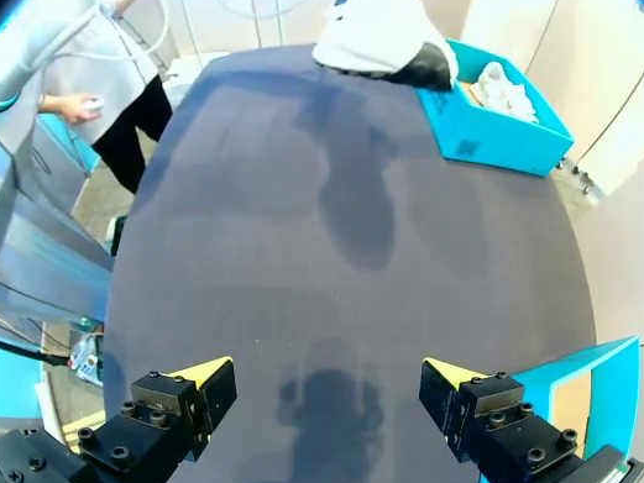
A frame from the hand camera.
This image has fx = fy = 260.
Q: Which is closer: the spot at (366, 283), the spot at (229, 206)?
A: the spot at (366, 283)
Q: Which is closer: the spot at (436, 266), the spot at (383, 192)?
A: the spot at (436, 266)
Q: Camera-to-spot at (460, 106) range (inches)? Round it. Say it as you would aloud.
A: fourteen inches
Q: What depth would a depth sensor at the camera report for the spot at (544, 260) (inches)? Round it. Say it as you would aloud.
A: fourteen inches
Q: Range to the spot at (539, 267) (inches)? Round it. Say it as you would aloud.
A: fourteen inches
Q: How far is the spot at (539, 267) located from the spot at (366, 283) (inches)? Round it. Say it as you would aloud.
A: thirteen inches
Q: Please give distance of the spot at (229, 206) from the spot at (460, 106). Report lengths in inches. Round it. Say it as you would aloud.
A: seventeen inches
